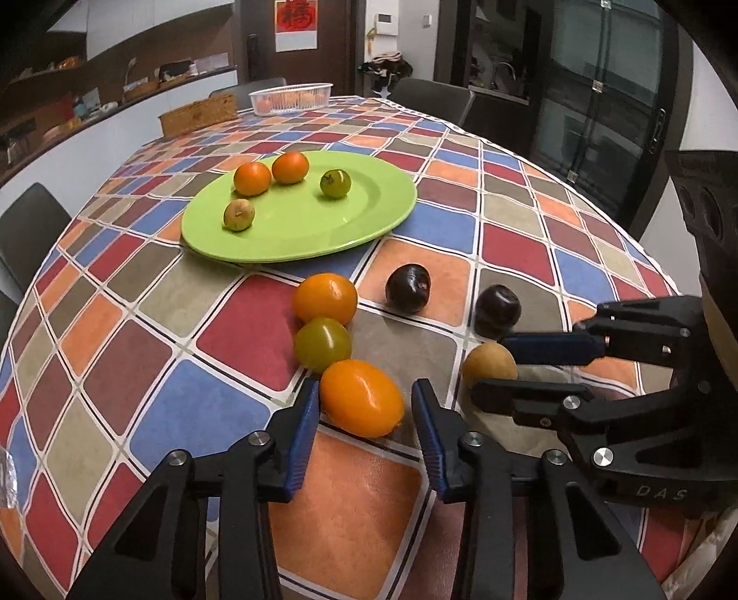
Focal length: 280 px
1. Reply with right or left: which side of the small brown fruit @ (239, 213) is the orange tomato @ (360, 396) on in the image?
right
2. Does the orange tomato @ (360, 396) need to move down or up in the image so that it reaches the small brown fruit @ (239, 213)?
up
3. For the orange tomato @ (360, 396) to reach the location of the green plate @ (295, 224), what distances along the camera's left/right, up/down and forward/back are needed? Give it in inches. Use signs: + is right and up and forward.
[-2.2, +4.2, +4.6]
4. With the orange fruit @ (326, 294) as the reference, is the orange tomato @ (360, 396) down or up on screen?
down
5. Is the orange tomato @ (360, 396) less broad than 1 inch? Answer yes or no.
no
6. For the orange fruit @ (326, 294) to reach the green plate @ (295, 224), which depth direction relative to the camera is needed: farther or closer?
farther
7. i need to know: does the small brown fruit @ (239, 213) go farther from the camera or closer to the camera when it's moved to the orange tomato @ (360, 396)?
closer
